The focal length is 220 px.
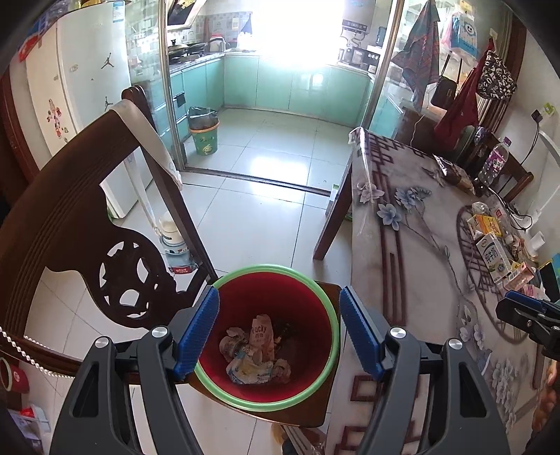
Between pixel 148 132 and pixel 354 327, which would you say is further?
pixel 148 132

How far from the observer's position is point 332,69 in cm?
178.8

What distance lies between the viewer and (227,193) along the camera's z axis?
142.1 cm

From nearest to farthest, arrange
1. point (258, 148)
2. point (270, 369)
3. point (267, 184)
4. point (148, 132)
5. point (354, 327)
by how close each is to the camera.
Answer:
point (354, 327) < point (148, 132) < point (270, 369) < point (267, 184) < point (258, 148)

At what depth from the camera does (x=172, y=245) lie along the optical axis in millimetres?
494

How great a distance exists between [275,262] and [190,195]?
2.535ft

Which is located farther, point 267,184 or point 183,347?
point 267,184

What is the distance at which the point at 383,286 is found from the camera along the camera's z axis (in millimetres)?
288

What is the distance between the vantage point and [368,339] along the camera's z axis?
7.6 centimetres

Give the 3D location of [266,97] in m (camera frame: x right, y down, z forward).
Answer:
(-0.165, -1.675, 2.209)

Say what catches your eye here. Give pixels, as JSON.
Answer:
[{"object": "plastic bottle", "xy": [494, 165]}]

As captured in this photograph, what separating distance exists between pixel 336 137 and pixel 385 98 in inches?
49.30

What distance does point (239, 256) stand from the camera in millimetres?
1145

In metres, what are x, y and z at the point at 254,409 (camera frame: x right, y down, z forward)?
(-0.037, 0.242, 0.227)

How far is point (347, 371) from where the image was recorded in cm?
23.0

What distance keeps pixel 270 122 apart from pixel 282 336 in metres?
2.23

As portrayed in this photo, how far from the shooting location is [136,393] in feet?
2.06

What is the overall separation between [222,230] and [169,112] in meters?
0.91
